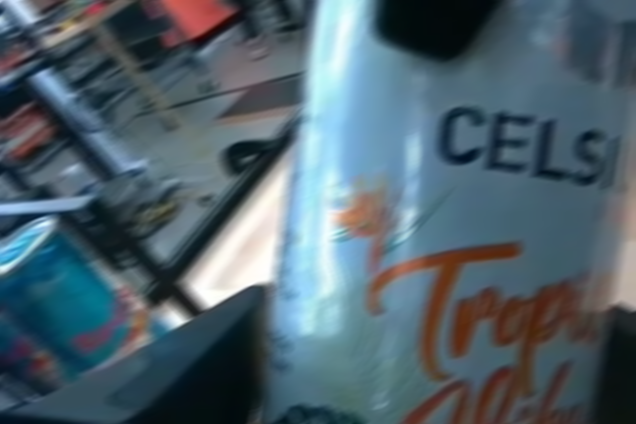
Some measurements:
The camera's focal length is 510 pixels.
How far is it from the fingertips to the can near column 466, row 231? approx. 4.9 centimeters
